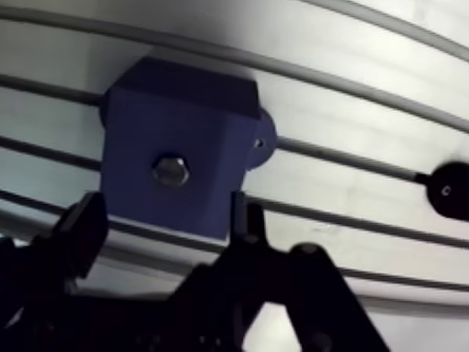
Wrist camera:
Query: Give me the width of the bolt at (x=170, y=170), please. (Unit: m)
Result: 0.02 m wide.
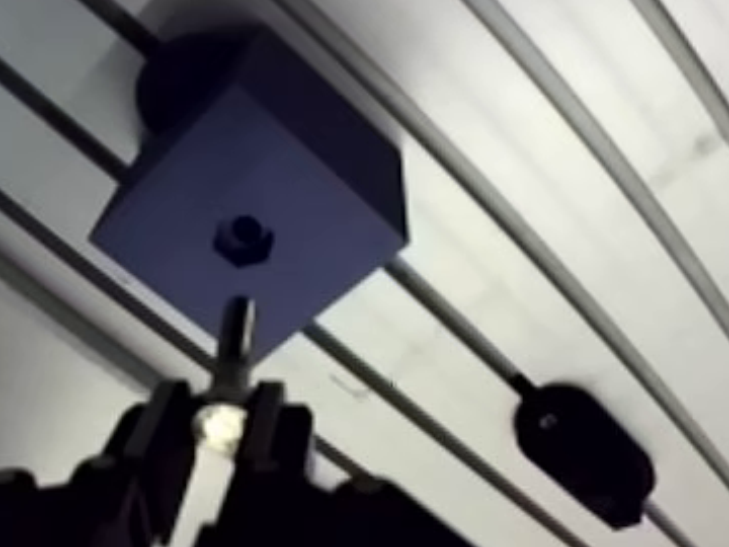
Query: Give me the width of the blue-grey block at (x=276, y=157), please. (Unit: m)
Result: 0.09 m wide.
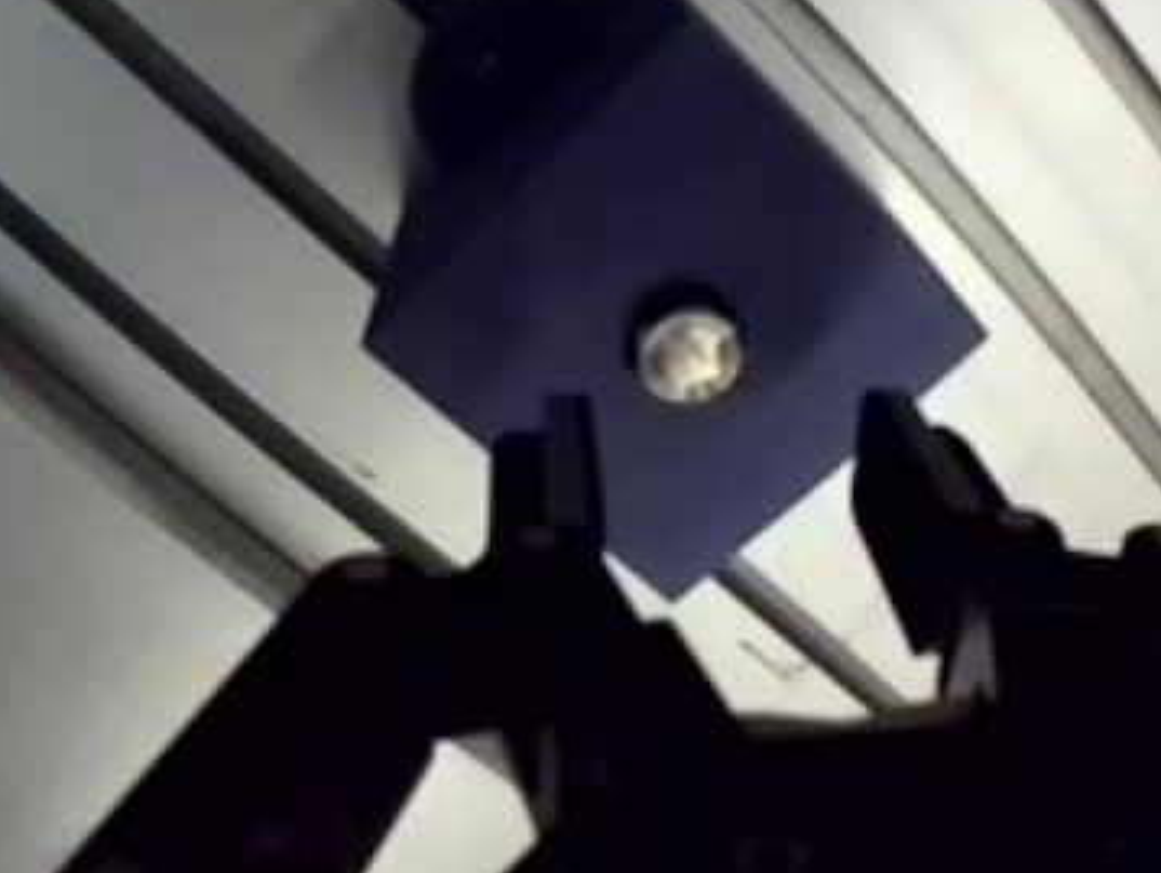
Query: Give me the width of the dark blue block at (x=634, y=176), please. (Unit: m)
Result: 0.07 m wide.
